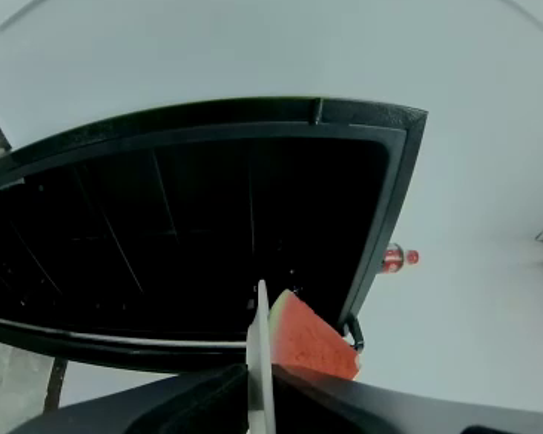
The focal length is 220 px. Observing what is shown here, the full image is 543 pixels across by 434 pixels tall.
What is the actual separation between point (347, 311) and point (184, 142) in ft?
1.151

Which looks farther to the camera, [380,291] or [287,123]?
[380,291]

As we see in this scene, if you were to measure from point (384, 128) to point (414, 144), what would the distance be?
4.0 centimetres

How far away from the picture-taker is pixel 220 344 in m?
0.357

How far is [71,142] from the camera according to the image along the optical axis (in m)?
0.182

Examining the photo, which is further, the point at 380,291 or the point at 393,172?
the point at 380,291

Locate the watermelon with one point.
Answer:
(310, 339)

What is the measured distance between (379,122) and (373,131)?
0.033 feet

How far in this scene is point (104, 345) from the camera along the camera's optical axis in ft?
1.075

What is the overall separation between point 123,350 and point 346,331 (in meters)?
0.432

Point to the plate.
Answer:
(261, 390)

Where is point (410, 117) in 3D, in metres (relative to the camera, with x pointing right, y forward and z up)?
(0.135, 0.198, 0.100)

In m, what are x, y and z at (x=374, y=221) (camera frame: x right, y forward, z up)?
(0.123, 0.258, -0.003)

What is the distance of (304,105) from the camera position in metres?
0.193

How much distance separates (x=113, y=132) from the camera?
7.28 inches

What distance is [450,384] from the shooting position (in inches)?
21.00

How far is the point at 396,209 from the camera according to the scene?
9.83 inches

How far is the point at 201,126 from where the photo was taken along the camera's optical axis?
193 millimetres
